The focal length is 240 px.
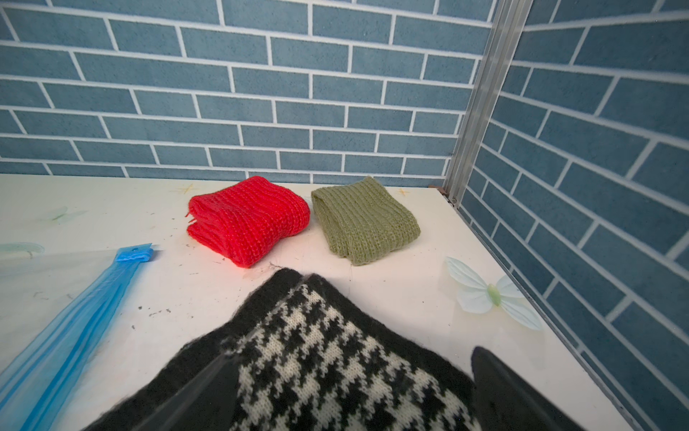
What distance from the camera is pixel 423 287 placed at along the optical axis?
0.918 ft

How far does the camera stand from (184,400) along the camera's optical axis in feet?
0.227

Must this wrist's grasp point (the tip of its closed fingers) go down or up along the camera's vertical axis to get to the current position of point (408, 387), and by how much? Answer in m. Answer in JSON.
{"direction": "down", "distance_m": 0.043}

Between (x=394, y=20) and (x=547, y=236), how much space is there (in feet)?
1.189

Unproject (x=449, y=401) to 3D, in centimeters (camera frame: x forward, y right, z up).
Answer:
(14.4, 6.2, -9.9)

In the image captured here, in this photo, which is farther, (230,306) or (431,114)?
(431,114)

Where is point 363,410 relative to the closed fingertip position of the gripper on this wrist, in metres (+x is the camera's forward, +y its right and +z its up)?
(0.043, 0.009, -0.050)

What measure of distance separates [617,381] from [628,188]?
0.185 meters

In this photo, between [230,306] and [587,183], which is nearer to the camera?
[230,306]

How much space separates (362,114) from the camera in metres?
0.428

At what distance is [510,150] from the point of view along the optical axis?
38.6 cm

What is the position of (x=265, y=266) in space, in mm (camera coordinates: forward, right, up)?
(280, -93, -48)

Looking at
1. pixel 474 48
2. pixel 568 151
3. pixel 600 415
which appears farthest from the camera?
pixel 474 48

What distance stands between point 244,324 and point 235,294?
0.238 ft

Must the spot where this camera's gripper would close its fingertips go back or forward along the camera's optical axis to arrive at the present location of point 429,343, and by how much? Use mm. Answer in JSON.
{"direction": "forward", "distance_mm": 132}

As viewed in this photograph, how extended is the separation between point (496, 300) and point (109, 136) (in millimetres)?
613

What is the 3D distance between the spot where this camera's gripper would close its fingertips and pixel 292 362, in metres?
0.082

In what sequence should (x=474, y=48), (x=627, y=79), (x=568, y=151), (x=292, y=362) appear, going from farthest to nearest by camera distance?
(x=474, y=48), (x=568, y=151), (x=627, y=79), (x=292, y=362)

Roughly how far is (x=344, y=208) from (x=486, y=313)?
192 mm

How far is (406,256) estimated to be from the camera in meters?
0.320

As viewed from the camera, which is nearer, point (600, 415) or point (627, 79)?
point (600, 415)

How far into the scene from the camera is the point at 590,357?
0.273 meters

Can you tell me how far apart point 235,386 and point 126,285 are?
0.230 m

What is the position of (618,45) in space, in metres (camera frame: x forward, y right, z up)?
(0.249, 0.280, 0.170)

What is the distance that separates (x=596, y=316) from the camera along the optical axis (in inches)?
10.52

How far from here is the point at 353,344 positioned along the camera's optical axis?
170 mm

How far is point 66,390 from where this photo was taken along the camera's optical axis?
6.72 inches
